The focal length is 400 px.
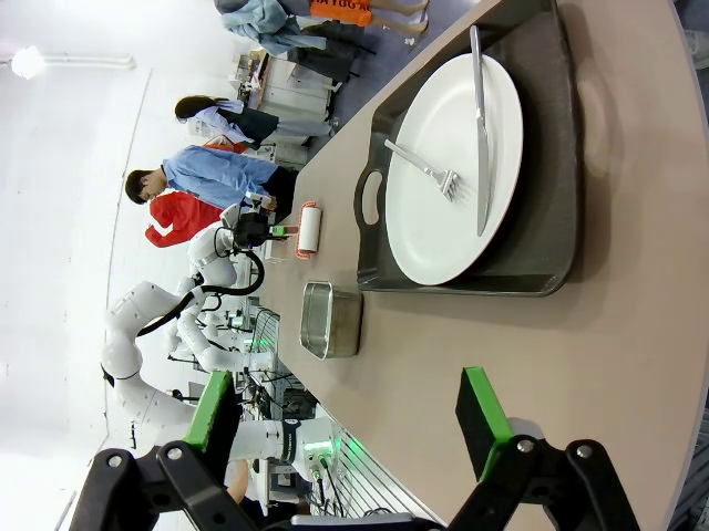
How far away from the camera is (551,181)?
300 millimetres

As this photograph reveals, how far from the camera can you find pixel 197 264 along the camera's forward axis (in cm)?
107.3

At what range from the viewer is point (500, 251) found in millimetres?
353

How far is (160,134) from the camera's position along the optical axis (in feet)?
13.827

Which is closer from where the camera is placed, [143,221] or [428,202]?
[428,202]

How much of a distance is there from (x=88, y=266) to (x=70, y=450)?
2.404 m

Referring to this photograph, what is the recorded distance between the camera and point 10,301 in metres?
3.521

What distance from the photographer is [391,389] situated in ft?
1.703

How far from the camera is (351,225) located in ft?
2.413

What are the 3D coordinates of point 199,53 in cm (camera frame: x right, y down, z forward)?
(-179.6, -253.0, 393.1)

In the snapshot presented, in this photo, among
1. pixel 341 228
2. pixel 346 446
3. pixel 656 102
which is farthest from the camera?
pixel 346 446

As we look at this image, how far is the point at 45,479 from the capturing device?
334.9 cm

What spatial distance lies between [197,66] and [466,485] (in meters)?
5.111

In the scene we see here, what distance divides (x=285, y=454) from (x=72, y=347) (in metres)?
4.308

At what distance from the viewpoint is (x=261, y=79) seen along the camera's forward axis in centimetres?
384.2

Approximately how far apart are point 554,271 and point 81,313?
5.015 m

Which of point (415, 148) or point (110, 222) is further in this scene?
point (110, 222)

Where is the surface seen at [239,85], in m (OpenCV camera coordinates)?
(-1.284, -2.075, 4.015)

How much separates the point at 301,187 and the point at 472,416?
3.696ft

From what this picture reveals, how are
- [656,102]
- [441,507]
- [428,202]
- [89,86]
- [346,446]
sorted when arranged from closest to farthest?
[656,102], [441,507], [428,202], [346,446], [89,86]

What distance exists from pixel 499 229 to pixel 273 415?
2057 millimetres

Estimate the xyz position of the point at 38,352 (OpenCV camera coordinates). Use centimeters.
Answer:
(-381.5, 95.7, 370.3)

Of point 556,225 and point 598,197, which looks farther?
point 556,225
